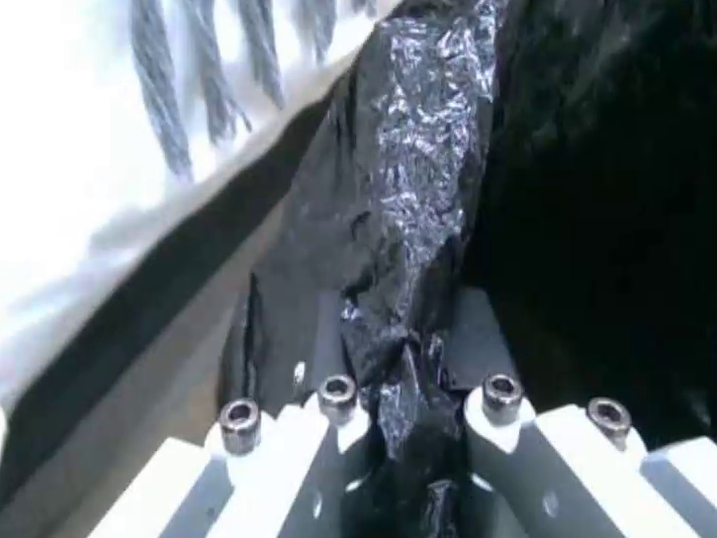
Input: Compute the depth of point (631, 139) in camera coordinates. Round it.
Output: 7 inches
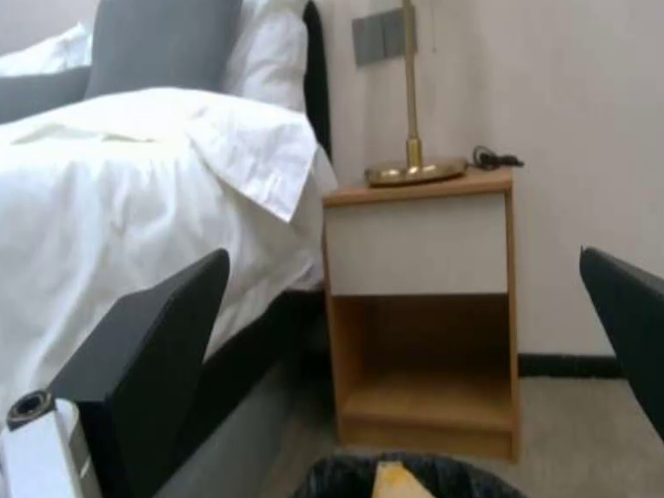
Input: Compute the depth of point (606, 371) in camera coordinates. Round it.
Output: 40 inches
